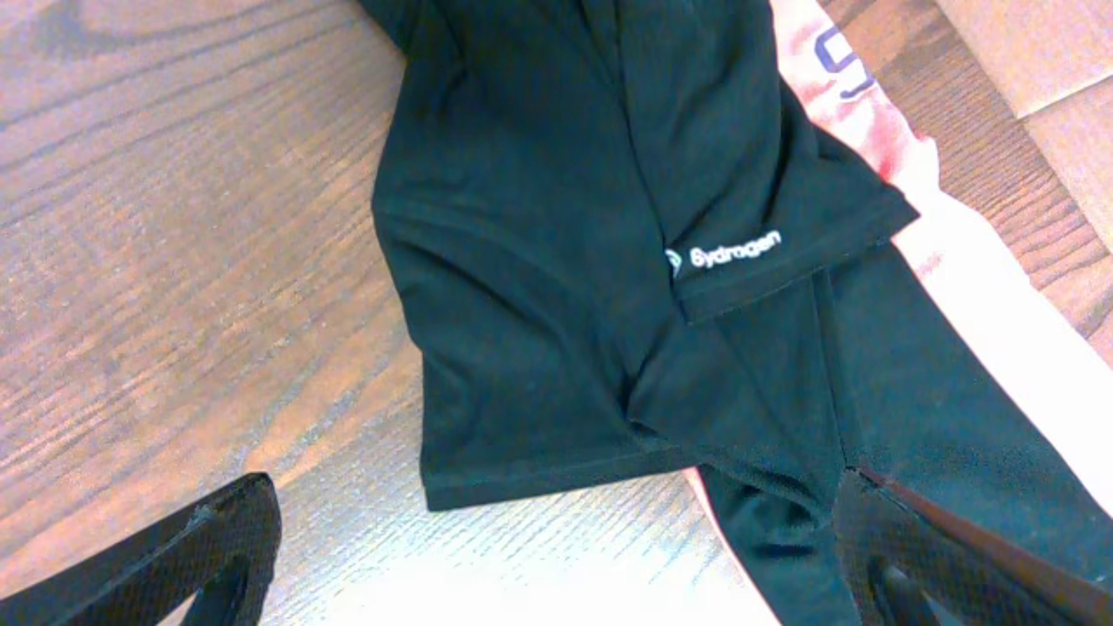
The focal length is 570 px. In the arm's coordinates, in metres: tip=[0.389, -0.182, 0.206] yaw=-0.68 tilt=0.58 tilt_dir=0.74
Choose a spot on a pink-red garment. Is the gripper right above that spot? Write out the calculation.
Pink-red garment: pixel (1040, 362)
Spot straight below the gripper: (513, 431)
Gap right in the picture ≈ 0.314 m
Gap up in the picture ≈ 0.040 m
Picture right, in the arm's axes = (cos(yaw), sin(yaw)) = (cos(-0.68), sin(-0.68)) = (0.778, -0.629)
Picture up, in the arm's axes = (-sin(yaw), cos(yaw)) = (0.629, 0.778)
Move = gap right × picture right + gap up × picture up = 0.314 × (0.778, -0.629) + 0.040 × (0.629, 0.778) = (0.269, -0.166) m
Target = tip + move = (0.389, -0.182) + (0.269, -0.166) = (0.658, -0.348) m
Length of the move = √(0.269² + (-0.166)²) = 0.316 m
Lined up (within 0.02 m)? 0.316 ≥ 0.02, so no
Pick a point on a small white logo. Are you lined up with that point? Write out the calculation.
Small white logo: pixel (705, 259)
Spot straight below the gripper: (513, 431)
Gap right in the picture ≈ 0.100 m
Gap up in the picture ≈ 0.091 m
Picture right, in the arm's axes = (cos(yaw), sin(yaw)) = (cos(-0.68), sin(-0.68)) = (0.778, -0.629)
Picture up, in the arm's axes = (-sin(yaw), cos(yaw)) = (0.629, 0.778)
Move = gap right × picture right + gap up × picture up = 0.100 × (0.778, -0.629) + 0.091 × (0.629, 0.778) = (0.135, 0.008) m
Target = tip + move = (0.389, -0.182) + (0.135, 0.008) = (0.524, -0.174) m
Length of the move = √(0.135² + 0.008²) = 0.135 m
Lined up (within 0.02 m)? 0.135 ≥ 0.02, so no
